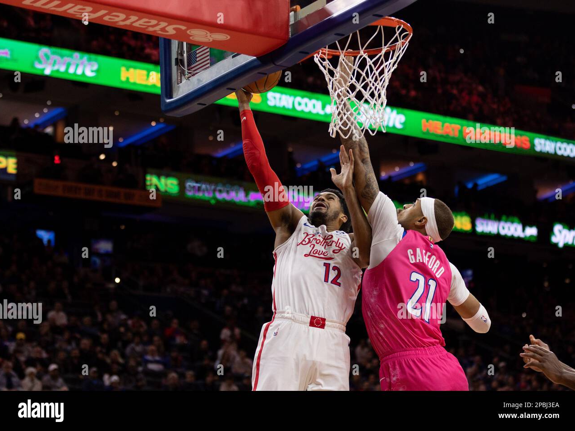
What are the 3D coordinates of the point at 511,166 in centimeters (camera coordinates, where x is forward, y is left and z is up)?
(2279, -642, 141)

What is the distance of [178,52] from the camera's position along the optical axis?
4.71 meters

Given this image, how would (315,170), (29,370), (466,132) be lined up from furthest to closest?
(315,170) > (466,132) > (29,370)

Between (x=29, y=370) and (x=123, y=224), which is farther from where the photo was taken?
(x=123, y=224)

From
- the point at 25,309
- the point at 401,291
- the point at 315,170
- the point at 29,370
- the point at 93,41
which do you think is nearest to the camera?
the point at 401,291

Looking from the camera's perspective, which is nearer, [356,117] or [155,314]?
[356,117]

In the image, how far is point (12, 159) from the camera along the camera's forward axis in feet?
51.6

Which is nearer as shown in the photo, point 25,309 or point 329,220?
point 329,220

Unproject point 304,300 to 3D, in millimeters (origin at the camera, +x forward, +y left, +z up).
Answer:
(4715, -99, -506)

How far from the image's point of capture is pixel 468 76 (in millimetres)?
21259

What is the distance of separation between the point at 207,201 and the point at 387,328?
13998 mm

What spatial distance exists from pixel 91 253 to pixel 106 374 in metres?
6.26

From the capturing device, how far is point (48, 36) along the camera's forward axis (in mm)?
15514

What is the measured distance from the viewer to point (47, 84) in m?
17.6

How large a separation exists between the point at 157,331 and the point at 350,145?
9690 millimetres

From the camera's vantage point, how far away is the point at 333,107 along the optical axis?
4871mm

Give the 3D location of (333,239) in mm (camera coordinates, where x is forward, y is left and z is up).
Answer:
(4910, -281, -146)

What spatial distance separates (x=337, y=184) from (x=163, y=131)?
17456 mm

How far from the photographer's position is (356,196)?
454 cm

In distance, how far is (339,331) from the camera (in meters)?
4.74

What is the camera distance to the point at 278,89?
17125mm

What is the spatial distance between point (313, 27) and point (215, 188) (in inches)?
569

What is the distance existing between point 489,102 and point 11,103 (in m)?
12.1
